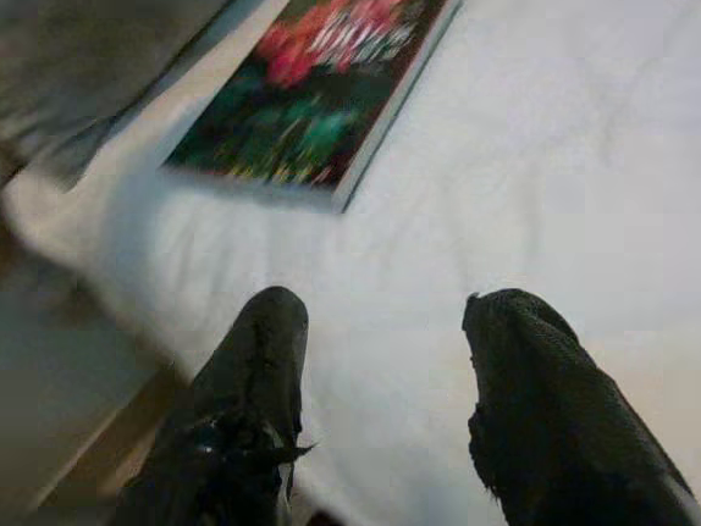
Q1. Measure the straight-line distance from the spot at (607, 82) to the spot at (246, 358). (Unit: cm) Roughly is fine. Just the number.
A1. 25

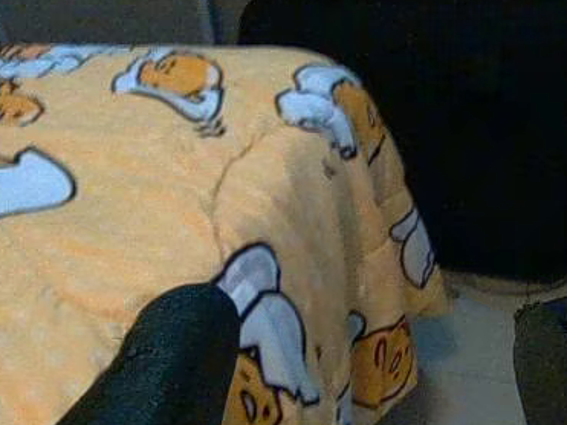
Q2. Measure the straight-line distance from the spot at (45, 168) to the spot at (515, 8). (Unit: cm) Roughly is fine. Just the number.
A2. 82

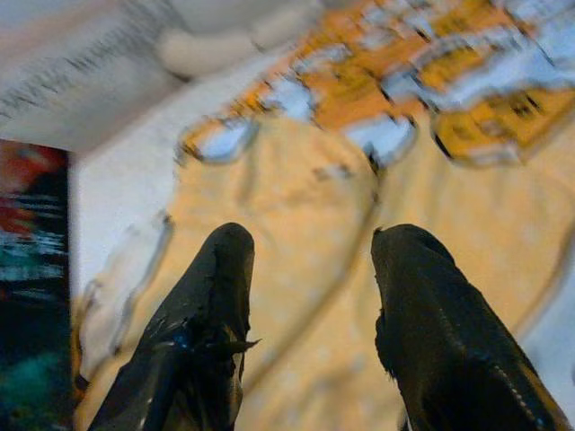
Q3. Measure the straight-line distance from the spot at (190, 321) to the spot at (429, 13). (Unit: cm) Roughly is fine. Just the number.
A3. 86

